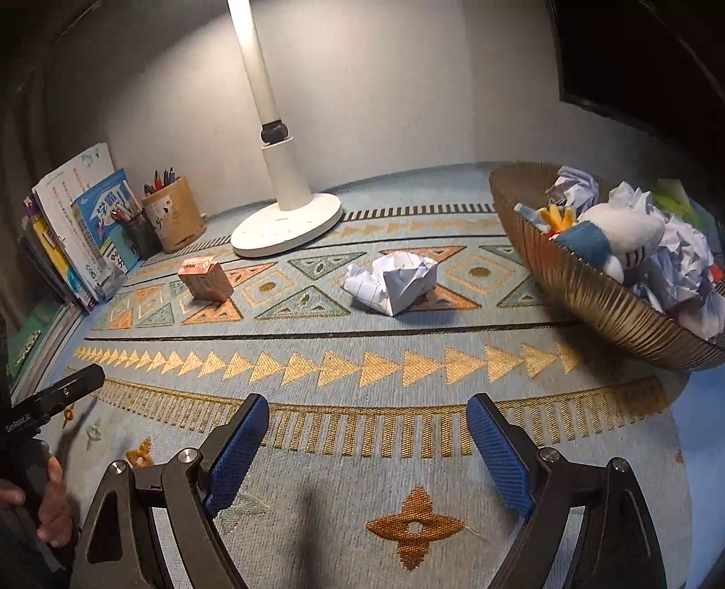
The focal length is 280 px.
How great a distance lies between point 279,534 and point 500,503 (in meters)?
0.11

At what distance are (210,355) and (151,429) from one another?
0.283ft

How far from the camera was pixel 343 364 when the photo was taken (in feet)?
0.61

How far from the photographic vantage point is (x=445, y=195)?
1.188 feet

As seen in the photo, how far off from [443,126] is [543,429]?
40.5cm

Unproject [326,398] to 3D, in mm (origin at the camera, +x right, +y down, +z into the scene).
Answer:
(-25, 50, 169)

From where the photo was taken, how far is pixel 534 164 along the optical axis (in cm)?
22.5

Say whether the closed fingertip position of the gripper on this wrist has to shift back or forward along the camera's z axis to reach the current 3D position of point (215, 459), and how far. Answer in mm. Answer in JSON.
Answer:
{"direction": "back", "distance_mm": 62}

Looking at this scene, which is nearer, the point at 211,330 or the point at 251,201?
the point at 211,330

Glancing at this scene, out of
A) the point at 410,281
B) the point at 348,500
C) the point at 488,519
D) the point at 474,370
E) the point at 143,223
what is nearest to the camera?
the point at 488,519

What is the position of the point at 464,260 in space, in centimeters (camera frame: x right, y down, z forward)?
(9.2, -5.5, 24.6)

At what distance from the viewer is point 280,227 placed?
33.1 centimetres

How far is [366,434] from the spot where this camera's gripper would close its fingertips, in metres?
0.03

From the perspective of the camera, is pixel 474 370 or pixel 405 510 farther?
pixel 474 370

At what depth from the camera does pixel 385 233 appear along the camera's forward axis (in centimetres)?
30.6

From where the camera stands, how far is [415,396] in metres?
0.16

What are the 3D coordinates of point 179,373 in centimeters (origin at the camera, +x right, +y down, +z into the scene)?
(-16.5, 4.8, 20.4)

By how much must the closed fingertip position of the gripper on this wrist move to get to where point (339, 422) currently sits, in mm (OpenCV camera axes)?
(-17, 24, 26)

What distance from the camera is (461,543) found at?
0.311ft

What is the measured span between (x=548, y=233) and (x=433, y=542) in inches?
7.94

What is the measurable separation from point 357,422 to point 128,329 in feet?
1.11

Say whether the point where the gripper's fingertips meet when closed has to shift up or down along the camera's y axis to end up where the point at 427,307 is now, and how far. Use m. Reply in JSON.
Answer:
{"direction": "up", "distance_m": 0.046}

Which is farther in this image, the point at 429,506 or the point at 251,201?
the point at 251,201

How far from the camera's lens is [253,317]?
23.8 cm

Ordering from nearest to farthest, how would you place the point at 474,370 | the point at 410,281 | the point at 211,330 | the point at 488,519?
the point at 488,519, the point at 474,370, the point at 410,281, the point at 211,330

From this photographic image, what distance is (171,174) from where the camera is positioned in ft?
1.15

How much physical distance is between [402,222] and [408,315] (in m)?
0.16
